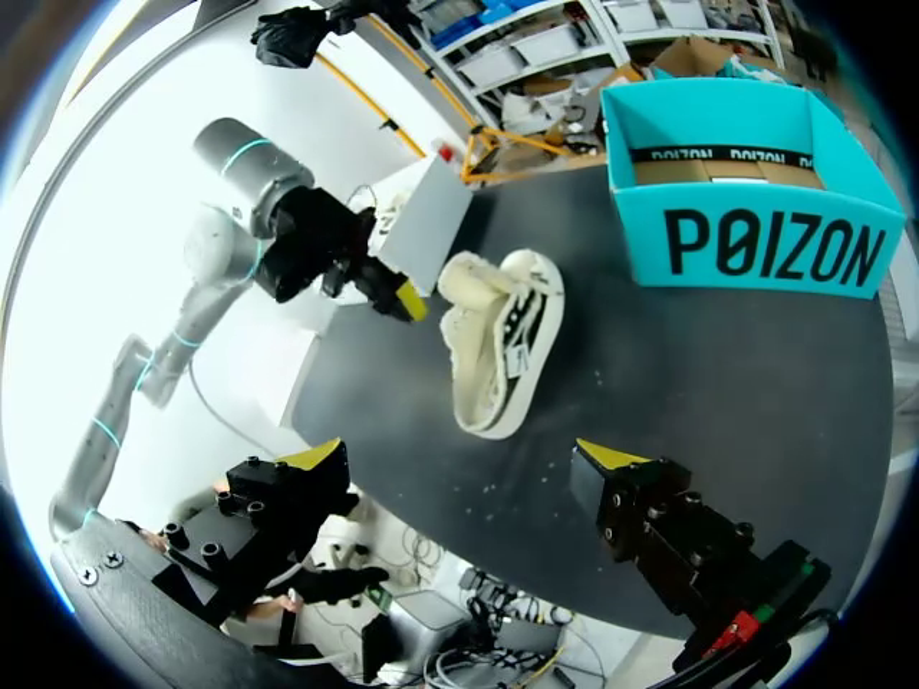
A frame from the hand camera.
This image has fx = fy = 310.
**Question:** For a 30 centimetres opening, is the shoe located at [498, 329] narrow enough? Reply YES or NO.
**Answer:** YES

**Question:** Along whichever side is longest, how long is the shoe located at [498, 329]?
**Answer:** ~19.7 centimetres

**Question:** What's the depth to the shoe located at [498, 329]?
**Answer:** ~32.6 centimetres

